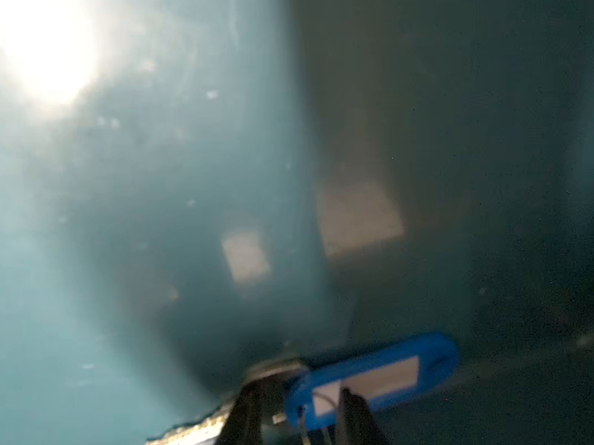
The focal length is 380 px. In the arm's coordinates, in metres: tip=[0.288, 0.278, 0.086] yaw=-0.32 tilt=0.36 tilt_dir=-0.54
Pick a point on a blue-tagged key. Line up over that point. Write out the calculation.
Blue-tagged key: at (383, 373)
Where the gripper would land: (300, 410)
Error right in the image ≈ 0.022 m
Error up in the image ≈ 0.005 m
Image right, in the arm's axes = (cos(yaw), sin(yaw)) = (cos(-0.32), sin(-0.32)) = (0.949, -0.315)
Image up, in the arm's axes = (-sin(yaw), cos(yaw)) = (0.315, 0.949)
Move = error right · image right + error up · image up = 0.022 · (0.949, -0.315) + 0.005 · (0.315, 0.949) = (0.022, -0.002) m
Target = tip + move = (0.288, 0.278) + (0.022, -0.002) = (0.310, 0.276) m
Distance to move = √(0.022² + (-0.002)²) = 0.022 m
Lined up before moving (within 0.02 m)? 0.022 ≥ 0.02, so no
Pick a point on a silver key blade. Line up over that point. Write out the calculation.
Silver key blade: at (183, 432)
Where the gripper would land: (300, 410)
Error right in the image ≈ -0.029 m
Error up in the image ≈ -0.013 m
Image right, in the arm's axes = (cos(yaw), sin(yaw)) = (cos(-0.32), sin(-0.32)) = (0.949, -0.315)
Image up, in the arm's axes = (-sin(yaw), cos(yaw)) = (0.315, 0.949)
Move = error right · image right + error up · image up = -0.029 · (0.949, -0.315) + (-0.013) · (0.315, 0.949) = (-0.032, -0.003) m
Target = tip + move = (0.288, 0.278) + (-0.032, -0.003) = (0.256, 0.275) m
Distance to move = √((-0.032)² + (-0.003)²) = 0.032 m
Lined up before moving (within 0.02 m)? 0.032 ≥ 0.02, so no
